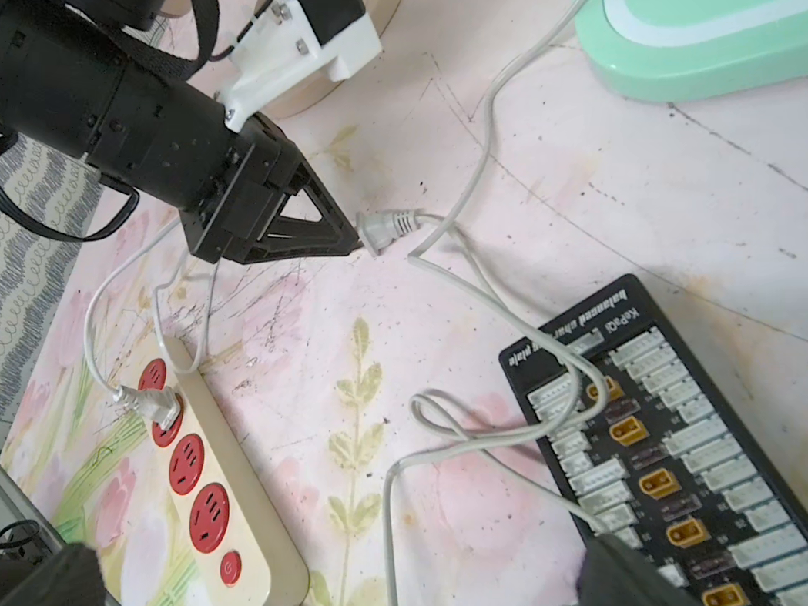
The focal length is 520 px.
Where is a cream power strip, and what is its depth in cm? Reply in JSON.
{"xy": [256, 577], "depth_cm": 28.1}
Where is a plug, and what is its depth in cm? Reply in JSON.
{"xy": [384, 227], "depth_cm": 34.7}
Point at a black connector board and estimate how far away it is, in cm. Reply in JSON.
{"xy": [667, 470], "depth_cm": 18.3}
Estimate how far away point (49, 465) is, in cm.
56.3
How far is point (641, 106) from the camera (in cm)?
26.0
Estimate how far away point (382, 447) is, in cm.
29.0
